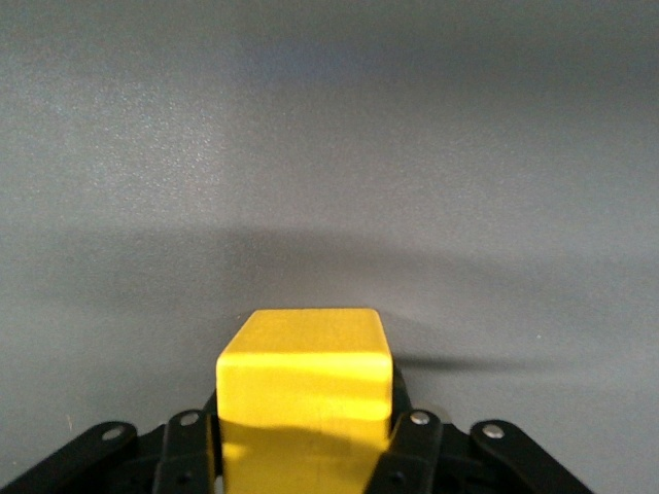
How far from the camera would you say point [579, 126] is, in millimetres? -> 151 millimetres
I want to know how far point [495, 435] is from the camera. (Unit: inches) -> 4.1 inches
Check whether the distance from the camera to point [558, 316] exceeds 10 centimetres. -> Yes
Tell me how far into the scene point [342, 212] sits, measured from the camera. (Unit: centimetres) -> 15.6 centimetres
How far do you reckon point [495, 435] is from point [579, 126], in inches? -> 4.7 inches
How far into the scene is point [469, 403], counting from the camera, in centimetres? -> 16.4 centimetres
